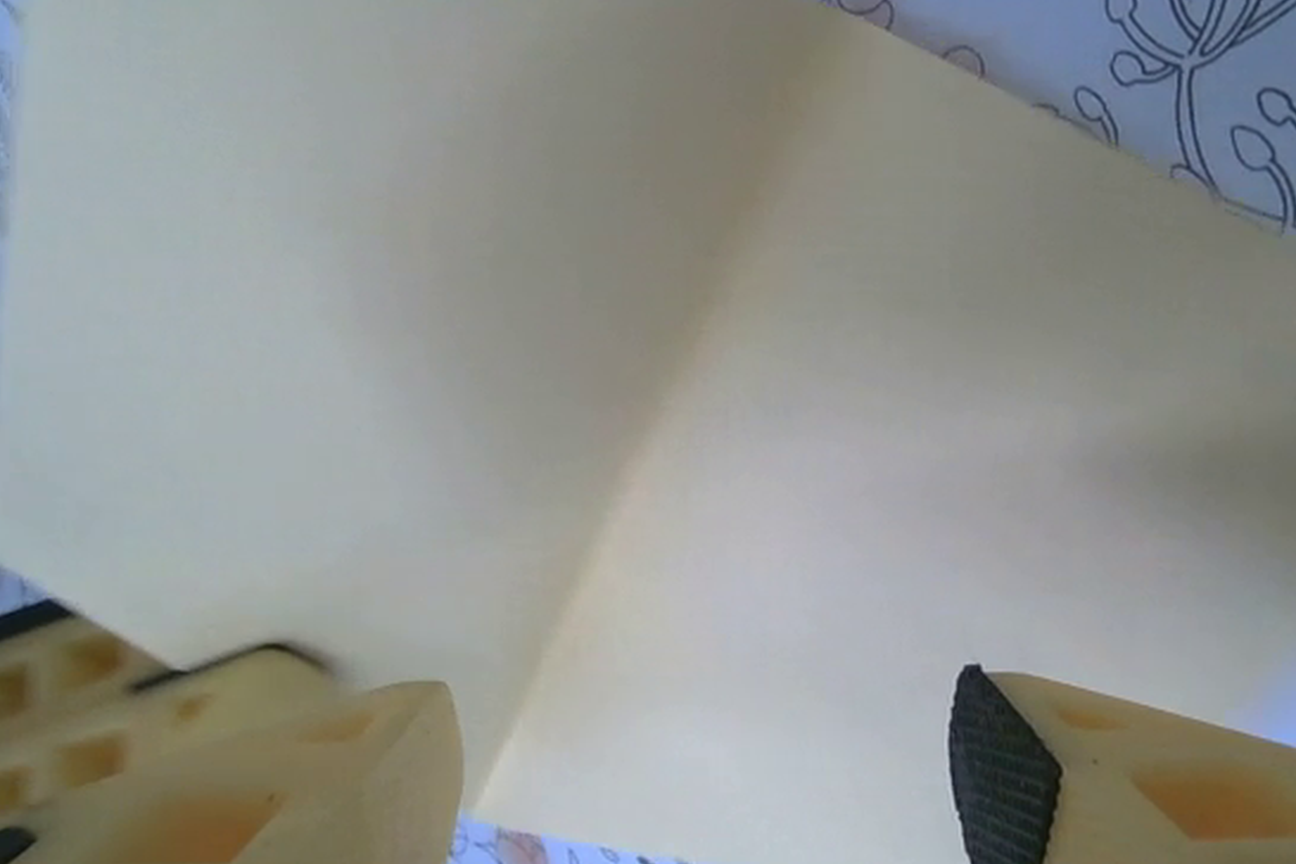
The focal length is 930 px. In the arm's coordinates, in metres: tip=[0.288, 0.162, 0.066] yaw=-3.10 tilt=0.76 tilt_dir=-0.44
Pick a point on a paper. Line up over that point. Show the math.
Paper: at (1012, 402)
Spot straight below the gripper: (952, 573)
Error right in the image ≈ 0.009 m
Error up in the image ≈ 0.026 m
Image right, in the arm's axes = (cos(yaw), sin(yaw)) = (cos(-3.10), sin(-3.10)) = (-0.999, -0.042)
Image up, in the arm's axes = (-sin(yaw), cos(yaw)) = (0.042, -0.999)
Move = error right × image right + error up × image up = 0.009 × (-0.999, -0.042) + 0.026 × (0.042, -0.999) = (-0.008, -0.026) m
Goal = tip + move = (0.288, 0.162) + (-0.008, -0.026) = (0.280, 0.136) m
Length of the move = √((-0.008)² + (-0.026)²) = 0.027 m
Lined up already (within 0.02 m)? 0.027 ≥ 0.02, so no
